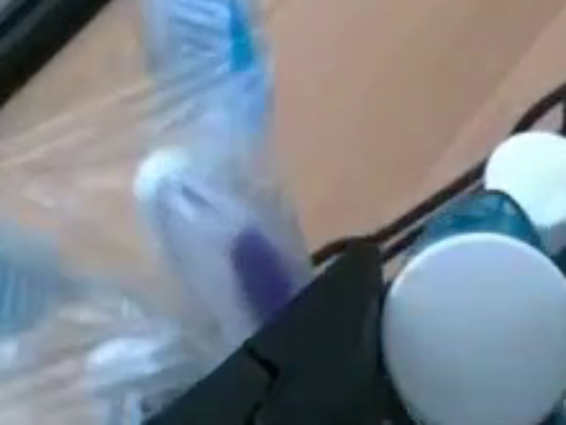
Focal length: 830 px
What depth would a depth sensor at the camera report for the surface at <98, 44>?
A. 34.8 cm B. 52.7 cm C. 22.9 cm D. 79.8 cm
A
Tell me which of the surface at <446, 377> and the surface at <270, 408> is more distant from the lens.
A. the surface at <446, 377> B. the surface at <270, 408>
A
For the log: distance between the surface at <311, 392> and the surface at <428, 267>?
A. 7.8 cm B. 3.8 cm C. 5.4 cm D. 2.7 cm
D
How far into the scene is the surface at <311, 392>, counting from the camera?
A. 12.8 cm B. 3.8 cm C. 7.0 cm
C
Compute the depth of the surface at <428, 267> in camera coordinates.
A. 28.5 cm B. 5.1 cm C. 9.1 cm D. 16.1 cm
C
